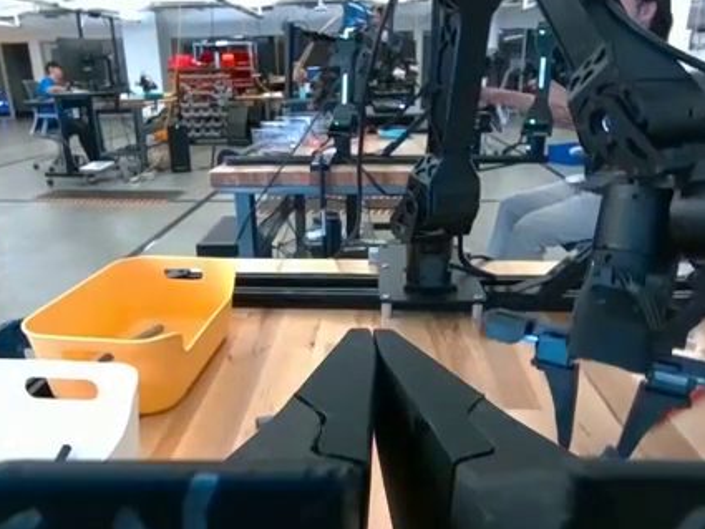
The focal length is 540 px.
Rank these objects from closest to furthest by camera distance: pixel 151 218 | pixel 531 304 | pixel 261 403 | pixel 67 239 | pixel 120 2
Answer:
pixel 261 403 < pixel 531 304 < pixel 67 239 < pixel 151 218 < pixel 120 2

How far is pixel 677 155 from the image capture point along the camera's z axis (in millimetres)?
344

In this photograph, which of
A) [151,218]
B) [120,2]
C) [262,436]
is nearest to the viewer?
[262,436]

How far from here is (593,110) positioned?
0.375m

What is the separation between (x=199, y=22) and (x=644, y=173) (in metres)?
5.230

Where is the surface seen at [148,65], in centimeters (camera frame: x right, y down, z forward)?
(-192.2, -187.1, 494.9)

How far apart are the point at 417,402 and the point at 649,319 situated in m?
0.325

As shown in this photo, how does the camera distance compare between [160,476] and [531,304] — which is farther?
[531,304]

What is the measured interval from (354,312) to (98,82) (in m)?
5.083

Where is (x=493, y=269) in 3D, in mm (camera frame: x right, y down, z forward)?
(188, 7, 728)

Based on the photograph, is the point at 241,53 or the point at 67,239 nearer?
the point at 67,239

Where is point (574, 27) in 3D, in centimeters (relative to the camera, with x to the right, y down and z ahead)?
(15.9, -17.1, 39.1)

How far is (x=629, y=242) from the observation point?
0.354 m

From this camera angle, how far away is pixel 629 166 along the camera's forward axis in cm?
35.4

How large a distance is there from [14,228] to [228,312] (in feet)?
14.047

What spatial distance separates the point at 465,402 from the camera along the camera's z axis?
0.073m

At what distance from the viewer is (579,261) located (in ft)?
2.072

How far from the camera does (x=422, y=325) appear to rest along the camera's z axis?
0.618 metres

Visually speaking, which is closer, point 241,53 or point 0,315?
point 0,315

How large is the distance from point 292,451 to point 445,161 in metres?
0.564

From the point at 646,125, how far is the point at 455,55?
25.3cm

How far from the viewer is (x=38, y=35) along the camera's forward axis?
15.497 feet

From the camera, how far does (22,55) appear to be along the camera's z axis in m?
4.782
